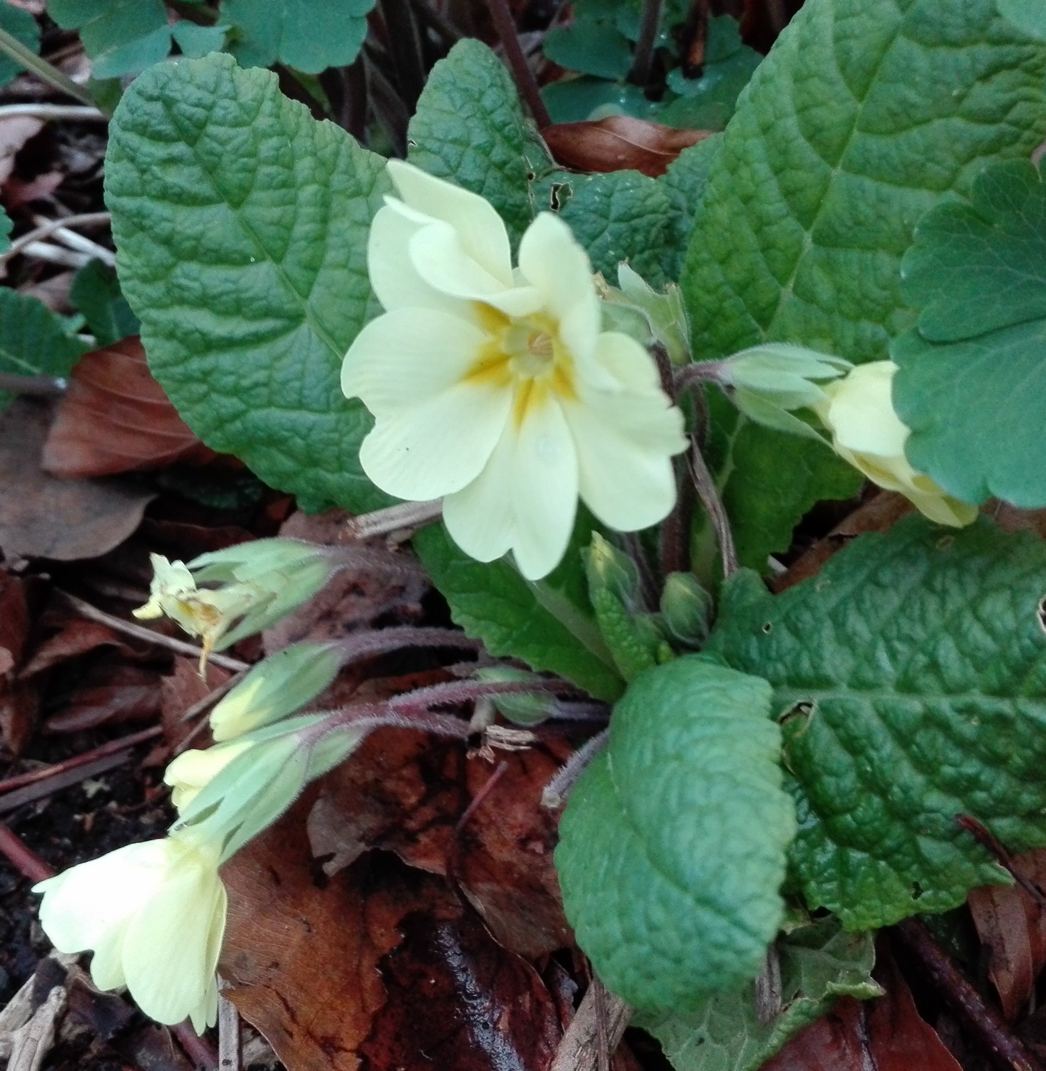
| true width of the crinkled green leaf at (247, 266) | 28 millimeters |
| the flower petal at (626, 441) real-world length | 17 millimeters |
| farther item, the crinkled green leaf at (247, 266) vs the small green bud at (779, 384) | The crinkled green leaf |
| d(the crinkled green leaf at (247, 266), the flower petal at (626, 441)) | 62 millimeters |
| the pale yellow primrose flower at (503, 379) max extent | 40 millimeters |
